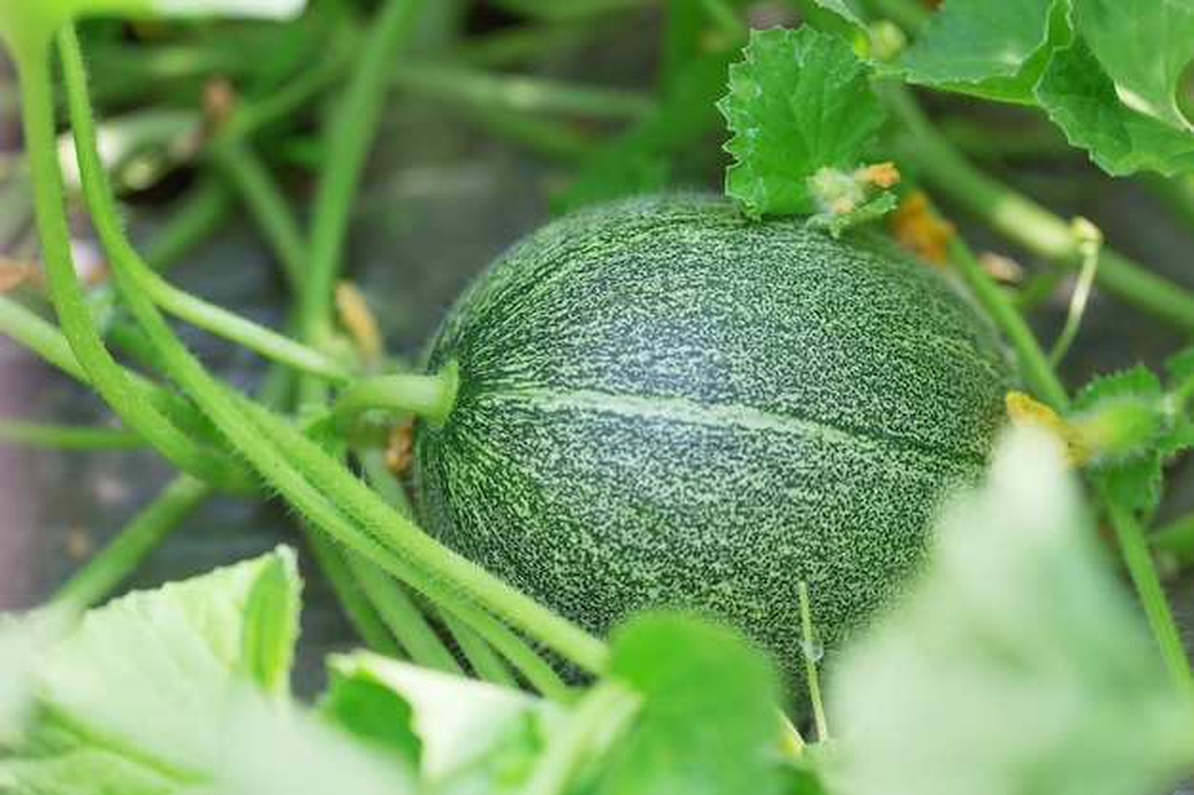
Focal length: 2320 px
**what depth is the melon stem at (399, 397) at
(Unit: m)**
0.583 m

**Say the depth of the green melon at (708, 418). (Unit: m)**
0.557 m

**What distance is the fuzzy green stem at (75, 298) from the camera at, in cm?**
53.9 cm

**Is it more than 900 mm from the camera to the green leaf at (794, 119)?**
no

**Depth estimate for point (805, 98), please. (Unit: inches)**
22.9 in

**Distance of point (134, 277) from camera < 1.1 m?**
yes

